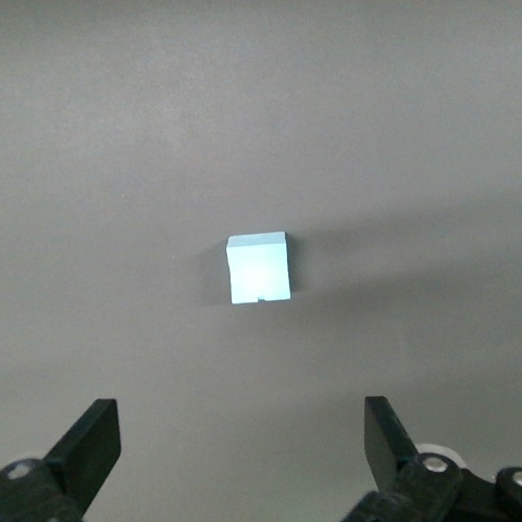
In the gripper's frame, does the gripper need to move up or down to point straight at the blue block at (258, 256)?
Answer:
up
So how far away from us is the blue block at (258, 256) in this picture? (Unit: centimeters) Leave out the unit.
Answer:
41.9
